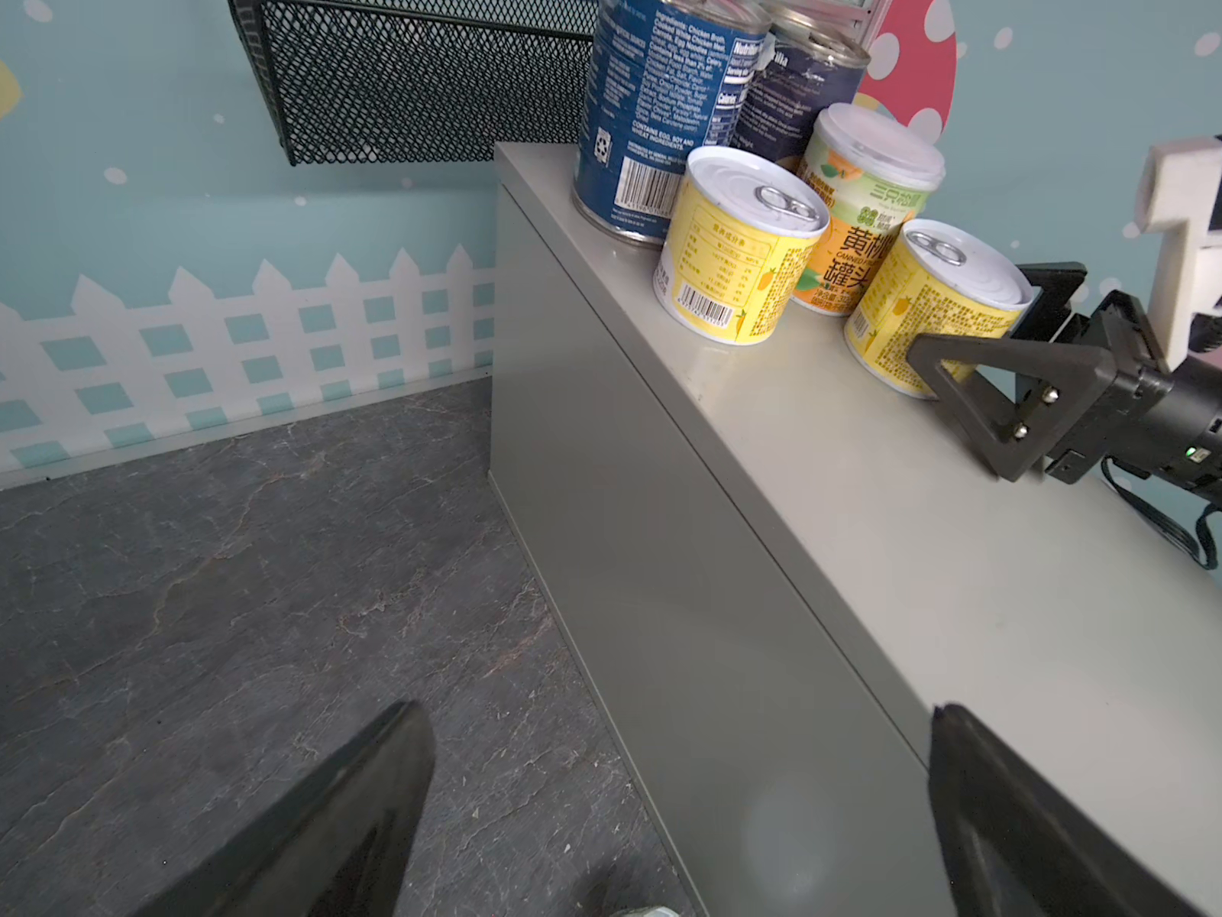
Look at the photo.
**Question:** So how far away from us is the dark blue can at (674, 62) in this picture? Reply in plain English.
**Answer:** Its depth is about 9.4 inches.

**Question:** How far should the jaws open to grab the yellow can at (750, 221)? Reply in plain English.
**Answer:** Approximately 2.6 inches.

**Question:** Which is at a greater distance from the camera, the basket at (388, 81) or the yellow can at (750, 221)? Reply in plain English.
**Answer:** The basket, it's more distant.

